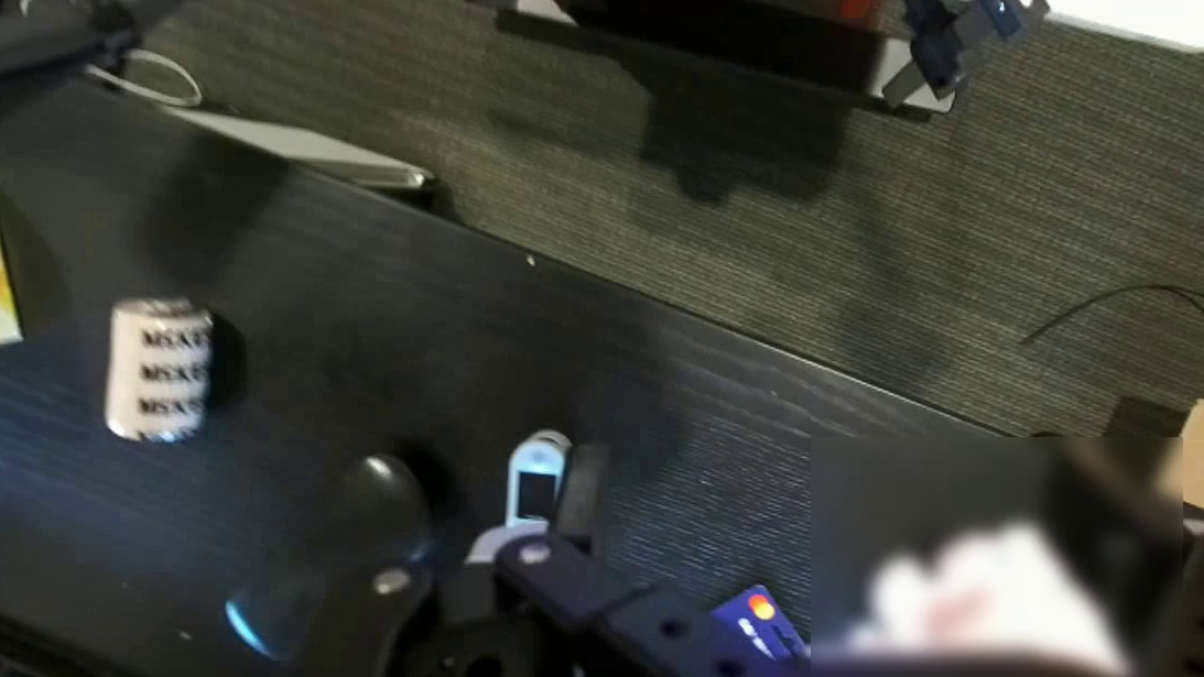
Q: If you measured the tan cylindrical roll with a tape, what would you get along its longest side in mm?
A: 85
